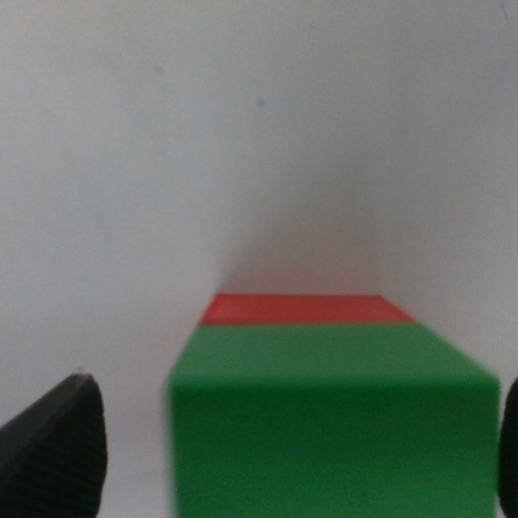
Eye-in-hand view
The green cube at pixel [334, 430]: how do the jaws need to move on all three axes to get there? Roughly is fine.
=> right: 6 mm, up: 5 mm, back: 7 mm
